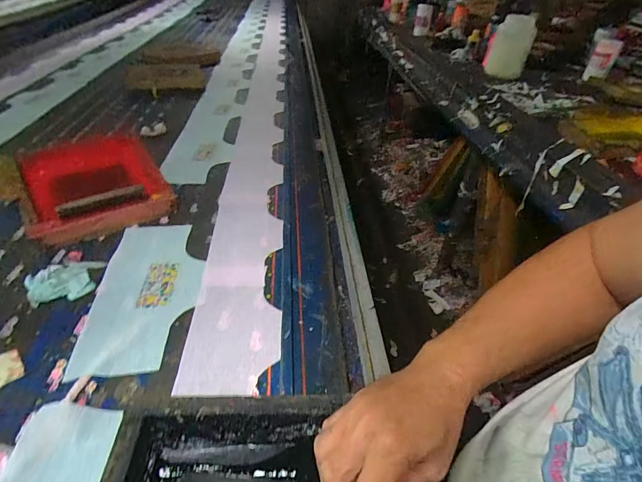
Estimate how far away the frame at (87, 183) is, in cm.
74.7
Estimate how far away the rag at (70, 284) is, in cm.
59.5
